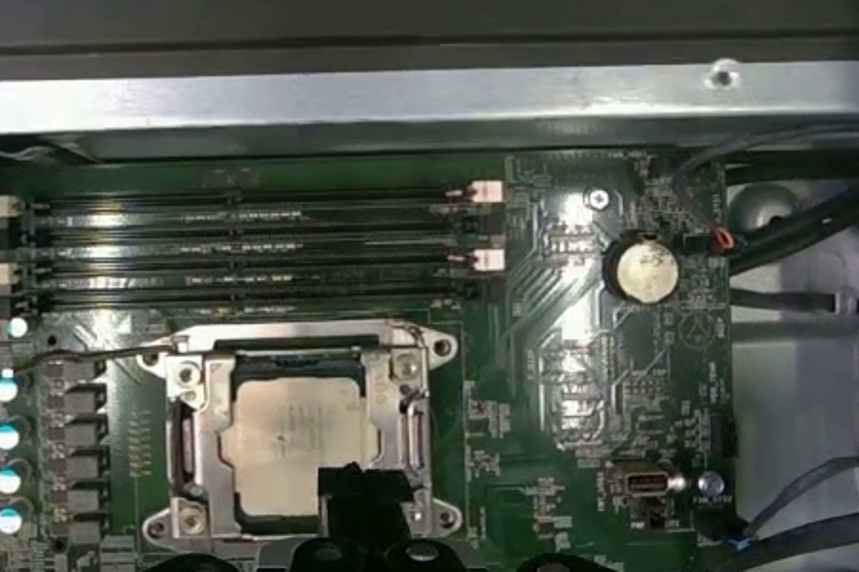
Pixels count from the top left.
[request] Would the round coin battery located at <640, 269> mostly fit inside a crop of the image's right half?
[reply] Yes
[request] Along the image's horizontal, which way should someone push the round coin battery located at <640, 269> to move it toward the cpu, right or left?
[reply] Left
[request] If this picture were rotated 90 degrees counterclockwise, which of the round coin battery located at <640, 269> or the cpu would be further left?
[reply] The round coin battery
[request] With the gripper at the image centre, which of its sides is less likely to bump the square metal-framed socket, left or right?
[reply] Right
